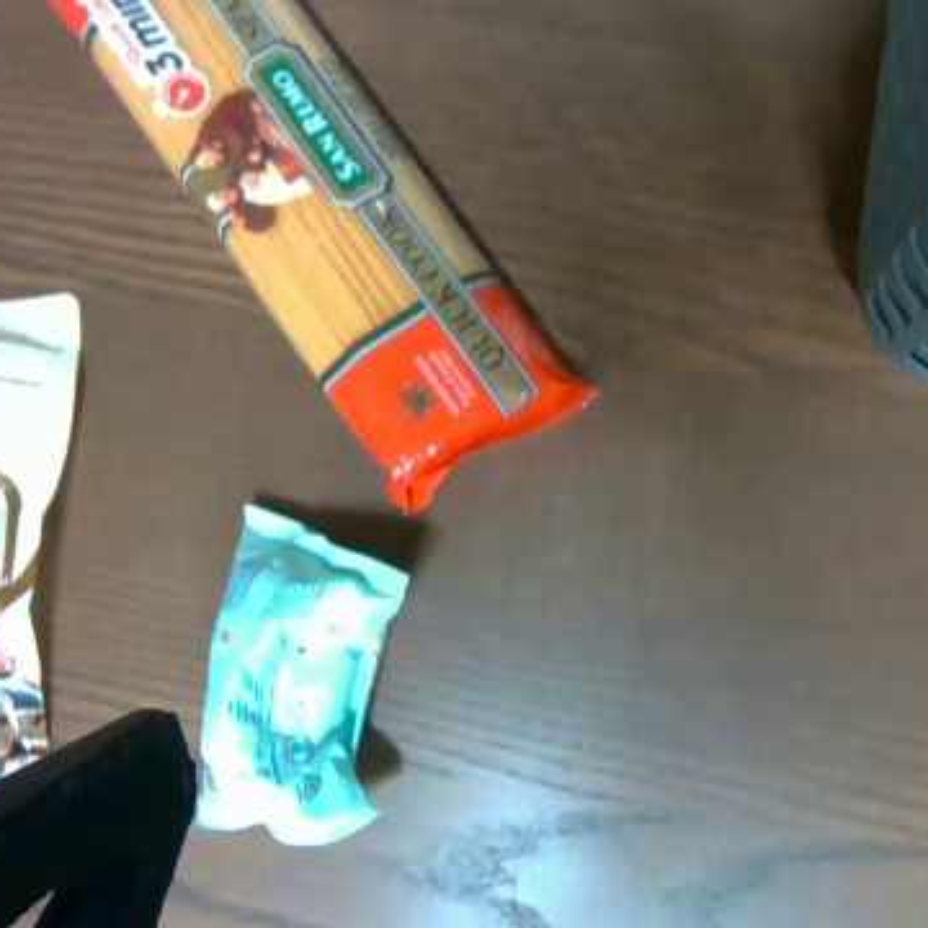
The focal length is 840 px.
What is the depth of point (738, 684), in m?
0.342
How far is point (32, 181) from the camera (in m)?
0.370
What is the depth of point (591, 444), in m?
0.353
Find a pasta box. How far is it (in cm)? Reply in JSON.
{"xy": [315, 220], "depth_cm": 33.1}
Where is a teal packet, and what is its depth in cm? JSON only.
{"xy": [295, 676], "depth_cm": 31.2}
